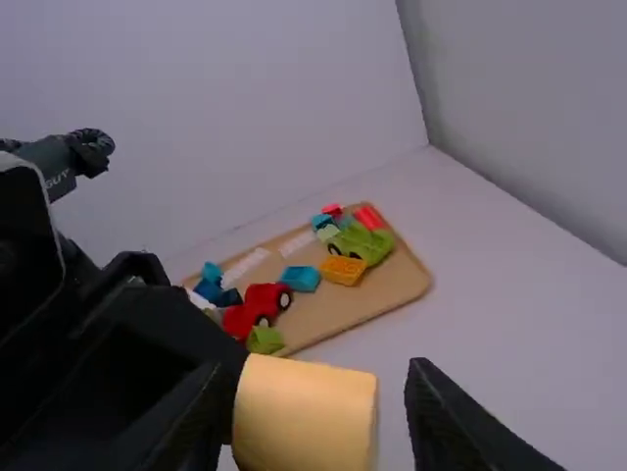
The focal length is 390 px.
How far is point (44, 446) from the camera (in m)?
0.089
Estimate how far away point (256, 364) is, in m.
0.090
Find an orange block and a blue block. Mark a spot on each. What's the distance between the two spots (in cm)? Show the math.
Orange block: pixel (342, 270), depth: about 51.4 cm
Blue block: pixel (301, 279), depth: about 52.9 cm
Difference across the image: about 5.7 cm
Depth difference = 52.9 - 51.4 = 1.5 cm
Straight-line distance = sqrt(difference across the image^2 + depth difference^2) = sqrt(5.7^2 + 1.5^2) = 5.9 cm
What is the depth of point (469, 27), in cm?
52.6
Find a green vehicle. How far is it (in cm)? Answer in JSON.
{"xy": [361, 241], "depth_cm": 54.4}
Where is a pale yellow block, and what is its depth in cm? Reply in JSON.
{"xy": [305, 418], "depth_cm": 8.1}
